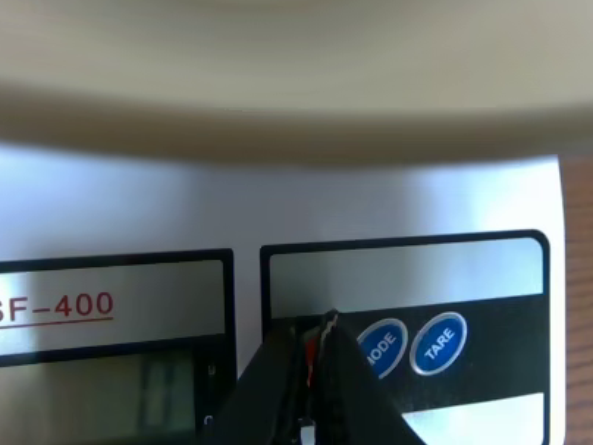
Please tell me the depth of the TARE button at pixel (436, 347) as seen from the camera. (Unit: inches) 4.2 inches
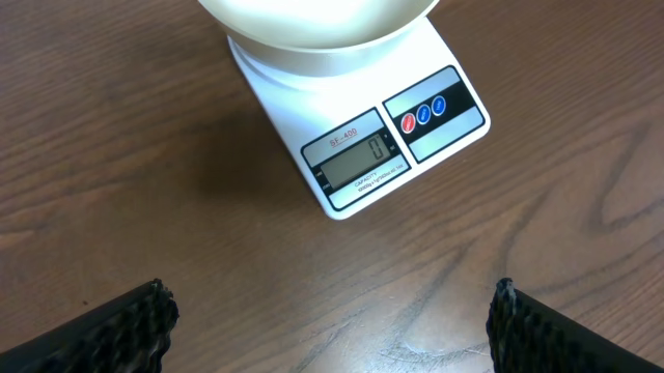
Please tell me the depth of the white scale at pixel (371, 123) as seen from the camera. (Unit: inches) 10.1 inches
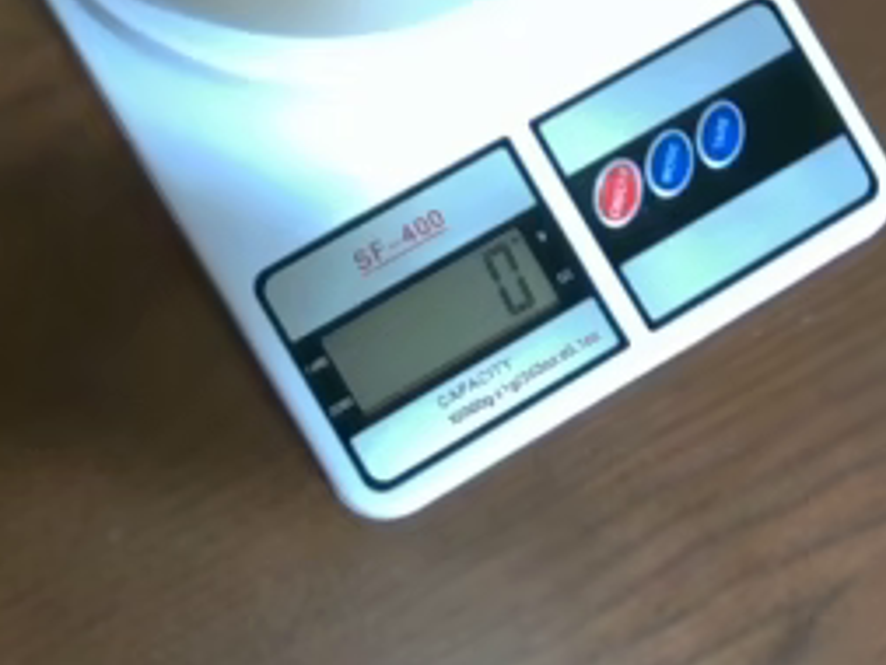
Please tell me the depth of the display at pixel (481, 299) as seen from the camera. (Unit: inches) 10.0 inches
